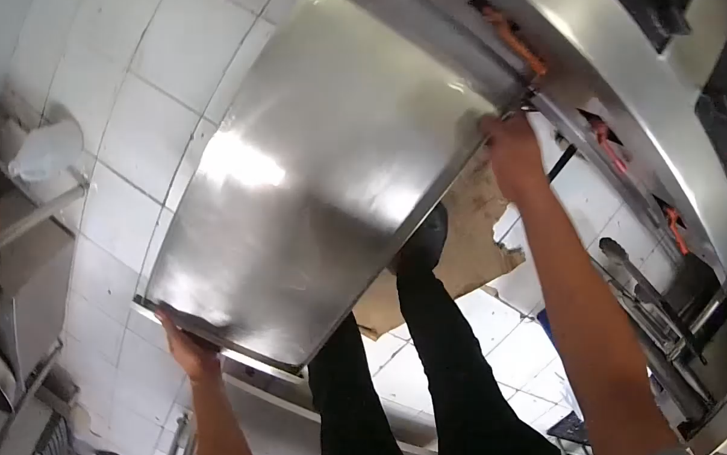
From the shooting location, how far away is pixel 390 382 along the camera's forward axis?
4.374 ft

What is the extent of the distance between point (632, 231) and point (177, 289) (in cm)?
128.0

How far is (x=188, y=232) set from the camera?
0.51 m

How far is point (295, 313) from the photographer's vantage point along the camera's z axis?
2.046 feet

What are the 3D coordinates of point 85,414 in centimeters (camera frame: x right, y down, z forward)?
(-138.2, 91.6, 125.3)

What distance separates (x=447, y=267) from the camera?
1003 millimetres

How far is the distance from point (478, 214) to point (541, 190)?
2.024 feet

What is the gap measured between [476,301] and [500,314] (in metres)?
0.10

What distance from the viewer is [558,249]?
0.36 m

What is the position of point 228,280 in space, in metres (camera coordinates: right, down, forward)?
(-0.220, 0.085, 0.569)

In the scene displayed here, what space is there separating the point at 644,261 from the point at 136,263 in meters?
1.73

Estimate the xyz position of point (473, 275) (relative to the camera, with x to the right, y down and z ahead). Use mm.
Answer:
(317, 141, 1032)

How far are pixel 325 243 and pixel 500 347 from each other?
2.962 ft

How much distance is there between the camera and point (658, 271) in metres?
1.01

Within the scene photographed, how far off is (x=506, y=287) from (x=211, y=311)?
2.845 ft

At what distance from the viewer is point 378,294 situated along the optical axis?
1.28 metres

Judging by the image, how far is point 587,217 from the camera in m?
1.01

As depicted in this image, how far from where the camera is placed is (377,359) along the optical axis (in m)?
1.18
